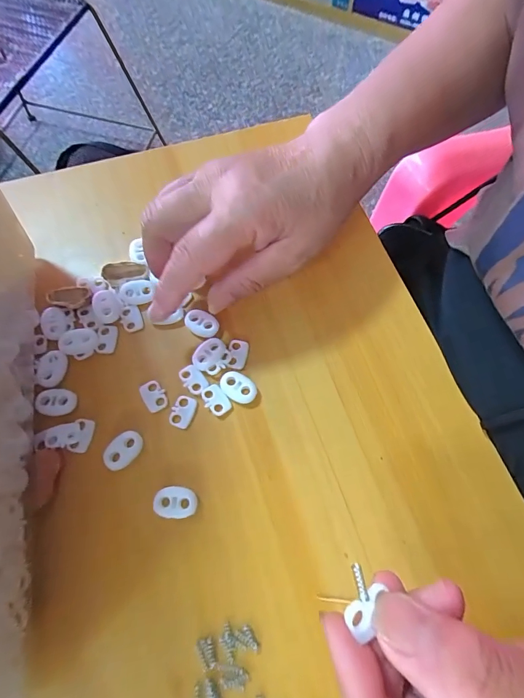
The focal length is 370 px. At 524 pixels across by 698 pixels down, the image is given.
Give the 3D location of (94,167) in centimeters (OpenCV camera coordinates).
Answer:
(-13.0, -14.1, 28.7)

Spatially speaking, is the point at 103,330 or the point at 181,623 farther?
the point at 103,330

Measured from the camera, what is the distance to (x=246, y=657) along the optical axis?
171mm

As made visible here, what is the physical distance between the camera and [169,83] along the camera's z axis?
1.19 m

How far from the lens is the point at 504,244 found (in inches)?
7.10

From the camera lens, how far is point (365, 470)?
0.670ft

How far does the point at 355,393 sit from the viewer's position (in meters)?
0.22

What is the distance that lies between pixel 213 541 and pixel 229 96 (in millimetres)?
1295

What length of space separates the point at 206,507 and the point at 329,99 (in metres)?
1.31

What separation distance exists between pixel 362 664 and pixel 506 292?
16.8 cm

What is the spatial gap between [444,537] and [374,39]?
157.4cm

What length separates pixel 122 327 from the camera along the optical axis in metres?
0.23

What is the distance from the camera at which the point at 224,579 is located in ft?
0.60

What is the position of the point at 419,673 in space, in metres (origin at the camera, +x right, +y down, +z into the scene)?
(0.046, 0.094, 0.108)

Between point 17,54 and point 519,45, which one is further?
point 17,54

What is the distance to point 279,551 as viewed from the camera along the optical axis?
18.8 cm

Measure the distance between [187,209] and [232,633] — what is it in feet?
0.68

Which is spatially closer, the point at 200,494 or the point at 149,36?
the point at 200,494

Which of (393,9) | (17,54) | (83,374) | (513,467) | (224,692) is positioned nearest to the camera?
(224,692)

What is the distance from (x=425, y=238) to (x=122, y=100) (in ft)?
3.96

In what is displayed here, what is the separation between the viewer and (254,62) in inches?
47.35

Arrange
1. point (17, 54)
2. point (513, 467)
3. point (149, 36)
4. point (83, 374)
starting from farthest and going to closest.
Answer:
point (149, 36) > point (17, 54) > point (83, 374) > point (513, 467)

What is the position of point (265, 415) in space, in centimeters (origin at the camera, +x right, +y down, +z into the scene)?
(0.2, 3.9, 21.5)
